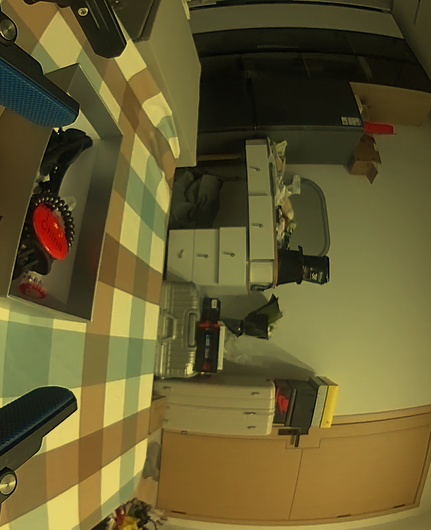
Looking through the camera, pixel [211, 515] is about 180cm away.
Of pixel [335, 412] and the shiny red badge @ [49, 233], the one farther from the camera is pixel [335, 412].
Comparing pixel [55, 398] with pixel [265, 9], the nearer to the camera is pixel [55, 398].
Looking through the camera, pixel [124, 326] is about 43cm away.
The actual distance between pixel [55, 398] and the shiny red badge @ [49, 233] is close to 14cm.
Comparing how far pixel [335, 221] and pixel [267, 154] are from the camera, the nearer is pixel [267, 154].
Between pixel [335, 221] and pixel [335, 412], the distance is 138cm.
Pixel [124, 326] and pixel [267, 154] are 174cm apart.
